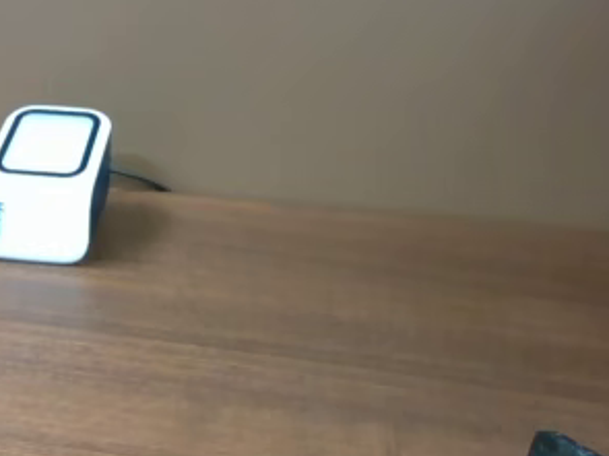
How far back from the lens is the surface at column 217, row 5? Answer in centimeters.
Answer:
55.7 centimeters
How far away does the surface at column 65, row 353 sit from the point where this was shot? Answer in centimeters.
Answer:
39.6 centimeters
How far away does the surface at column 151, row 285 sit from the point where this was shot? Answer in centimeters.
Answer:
48.0 centimeters
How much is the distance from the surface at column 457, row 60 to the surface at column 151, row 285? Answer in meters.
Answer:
0.318 meters
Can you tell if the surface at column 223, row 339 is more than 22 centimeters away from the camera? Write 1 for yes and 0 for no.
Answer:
1
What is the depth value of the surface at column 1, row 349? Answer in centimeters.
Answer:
39.2 centimeters
